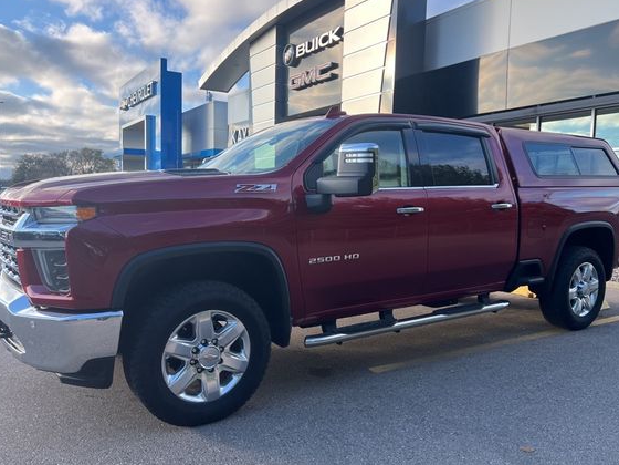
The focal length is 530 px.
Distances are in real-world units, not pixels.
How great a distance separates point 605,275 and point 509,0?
8.11 meters

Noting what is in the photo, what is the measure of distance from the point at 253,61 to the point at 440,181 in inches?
738

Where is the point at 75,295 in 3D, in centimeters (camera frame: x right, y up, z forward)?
(-133, -36, 309)

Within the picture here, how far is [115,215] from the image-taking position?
3141mm

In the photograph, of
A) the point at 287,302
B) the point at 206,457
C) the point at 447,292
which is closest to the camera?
the point at 206,457

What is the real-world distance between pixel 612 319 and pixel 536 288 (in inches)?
59.8

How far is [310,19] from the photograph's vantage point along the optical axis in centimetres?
1816

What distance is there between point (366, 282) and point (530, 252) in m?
2.05

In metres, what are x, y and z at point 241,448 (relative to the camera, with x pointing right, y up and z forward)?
(-0.41, -1.30, 3.20)

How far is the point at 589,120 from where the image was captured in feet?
37.1

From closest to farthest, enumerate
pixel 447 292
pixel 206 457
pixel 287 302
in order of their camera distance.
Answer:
1. pixel 206 457
2. pixel 287 302
3. pixel 447 292

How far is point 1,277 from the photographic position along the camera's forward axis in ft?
12.7

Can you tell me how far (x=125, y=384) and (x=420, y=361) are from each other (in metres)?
2.50

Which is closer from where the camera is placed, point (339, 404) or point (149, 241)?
point (149, 241)

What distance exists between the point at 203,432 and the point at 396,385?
1.55m

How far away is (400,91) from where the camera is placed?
13586 millimetres

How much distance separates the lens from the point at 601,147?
6.16m

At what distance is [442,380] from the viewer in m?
4.27

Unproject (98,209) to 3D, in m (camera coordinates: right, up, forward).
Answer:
(-1.21, 0.13, 3.11)

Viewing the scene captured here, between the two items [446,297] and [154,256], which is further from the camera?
[446,297]

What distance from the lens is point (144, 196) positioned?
3.22m

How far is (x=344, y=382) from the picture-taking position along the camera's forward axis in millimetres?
4247
